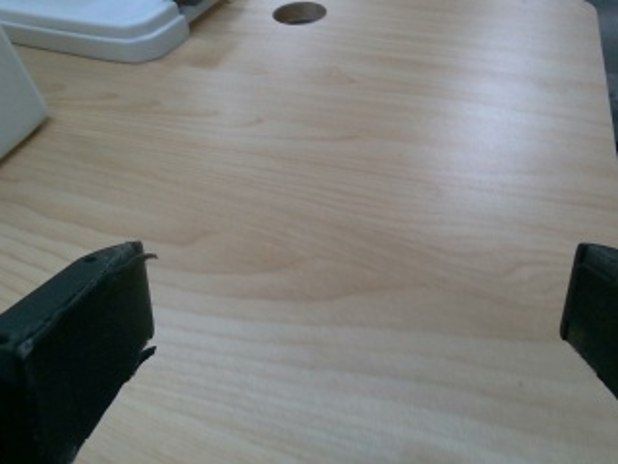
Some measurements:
- Point to the table, then give the depth in mm. (Use 'unknown' if it's out of view.)
- [377, 174], 236 mm
